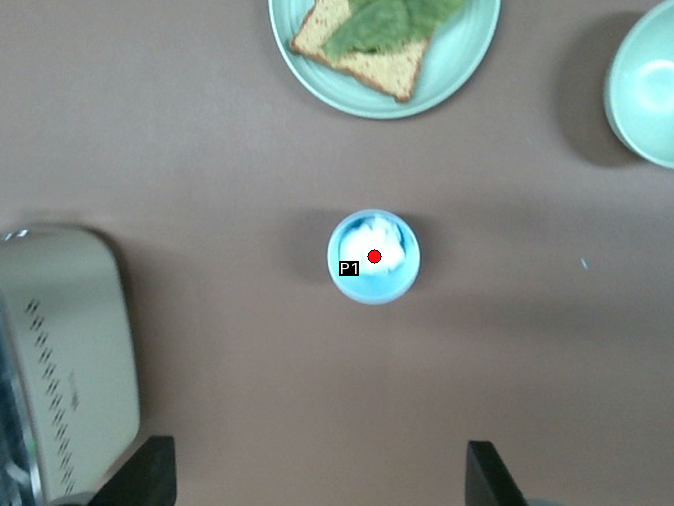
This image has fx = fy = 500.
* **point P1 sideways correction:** 0.03 m to the right.
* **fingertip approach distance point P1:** 0.30 m.
